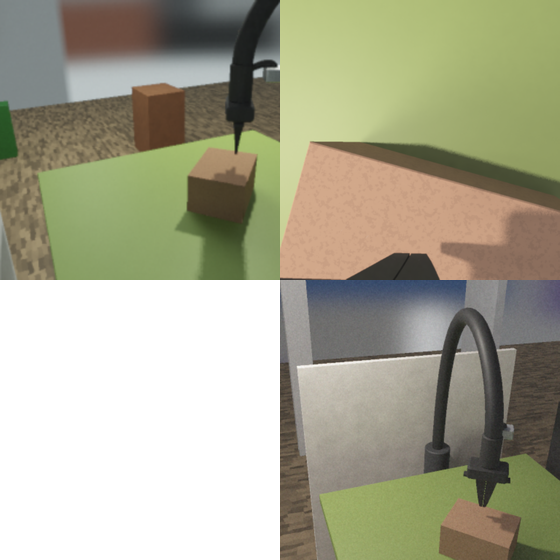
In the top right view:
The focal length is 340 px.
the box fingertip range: 3cm
